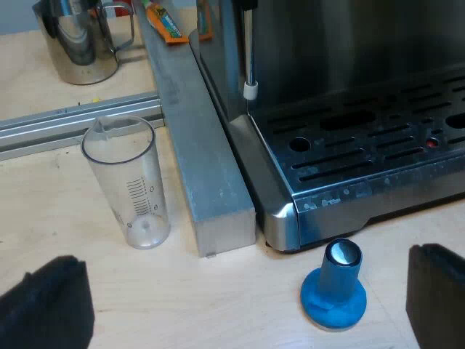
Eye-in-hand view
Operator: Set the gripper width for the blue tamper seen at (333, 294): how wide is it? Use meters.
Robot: roughly 0.044 m
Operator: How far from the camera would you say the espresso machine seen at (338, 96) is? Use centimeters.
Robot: About 44.1 cm.
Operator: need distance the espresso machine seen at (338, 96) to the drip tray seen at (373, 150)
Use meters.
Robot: Best guess: 0.081 m.
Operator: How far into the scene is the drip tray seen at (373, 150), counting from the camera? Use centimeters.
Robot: Roughly 38.8 cm from the viewpoint.
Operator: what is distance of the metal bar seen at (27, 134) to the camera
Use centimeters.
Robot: The metal bar seen at (27, 134) sits about 46.7 cm away.
